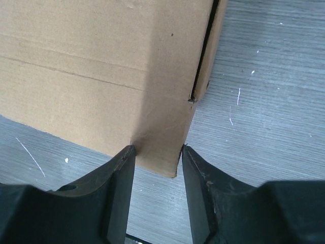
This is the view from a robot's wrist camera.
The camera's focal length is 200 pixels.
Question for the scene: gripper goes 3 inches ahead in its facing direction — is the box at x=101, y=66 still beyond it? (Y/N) N
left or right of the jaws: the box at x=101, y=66 Compared with the jaws, the box at x=101, y=66 is off to the left.
